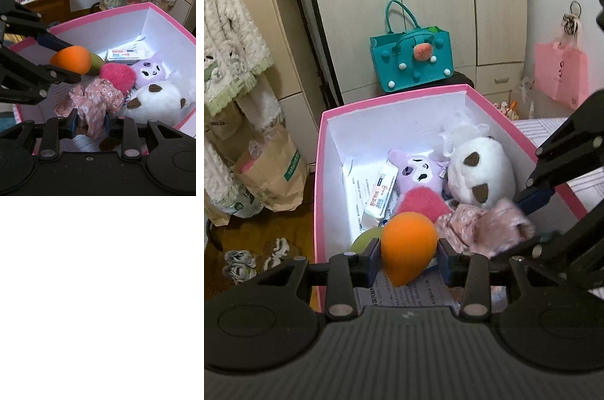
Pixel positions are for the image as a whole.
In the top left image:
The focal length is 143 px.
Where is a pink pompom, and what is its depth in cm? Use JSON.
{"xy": [118, 75], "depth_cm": 22.2}
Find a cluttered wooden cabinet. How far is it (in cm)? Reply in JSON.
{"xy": [49, 0], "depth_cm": 83.5}
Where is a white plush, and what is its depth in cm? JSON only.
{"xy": [155, 100], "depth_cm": 16.3}
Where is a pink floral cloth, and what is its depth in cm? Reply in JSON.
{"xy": [95, 98], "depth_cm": 13.3}
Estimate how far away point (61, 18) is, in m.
0.985
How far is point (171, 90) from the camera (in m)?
0.162
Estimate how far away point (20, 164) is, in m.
0.045
